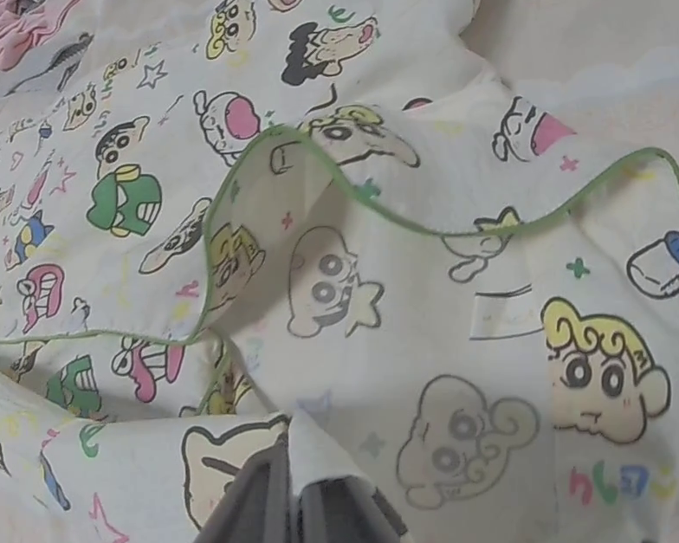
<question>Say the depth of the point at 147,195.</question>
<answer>Its depth is about 24.7 cm.</answer>
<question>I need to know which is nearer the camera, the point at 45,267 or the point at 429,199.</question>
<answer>The point at 429,199, it seems.</answer>
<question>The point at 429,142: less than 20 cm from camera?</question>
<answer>yes</answer>
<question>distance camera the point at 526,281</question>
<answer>Its depth is about 15.5 cm.</answer>
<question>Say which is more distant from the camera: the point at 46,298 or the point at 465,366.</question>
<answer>That's the point at 46,298.</answer>
